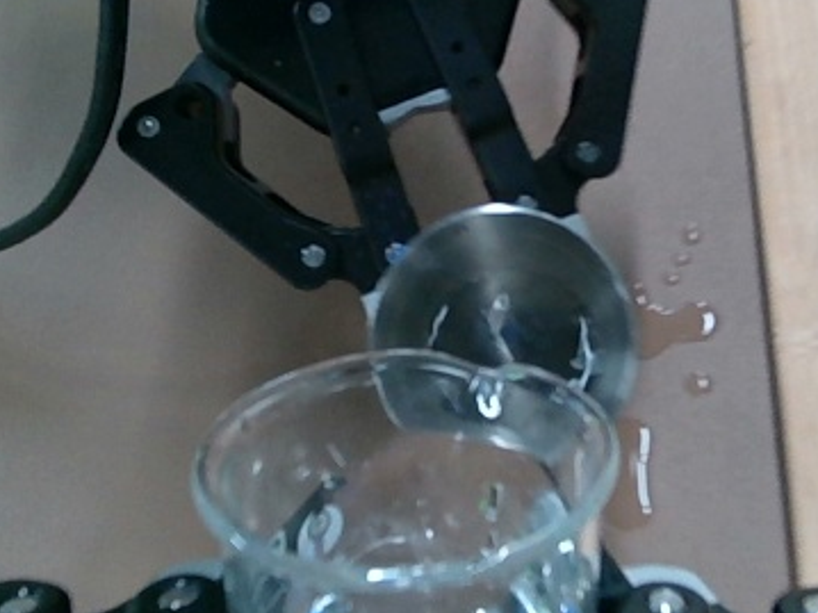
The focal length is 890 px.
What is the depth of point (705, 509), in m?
0.256
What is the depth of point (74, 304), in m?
0.358
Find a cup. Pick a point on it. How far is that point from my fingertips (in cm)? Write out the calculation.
Where the fingertips would meet: pixel (443, 523), depth: about 16.4 cm
Cup: pixel (402, 500), depth: about 12.9 cm
Ahead = object depth - fingertip depth = 12.9 - 16.4 = -3.5 cm
Right of the fingertips: about -0.4 cm
Down from the fingertips: about -1.6 cm
Total distance = sqrt(ahead^2 + right^2 + down^2) = sqrt((-3.5)^2 + (-0.4)^2 + (-1.6)^2) = 3.9 cm
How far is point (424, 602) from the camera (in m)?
0.104
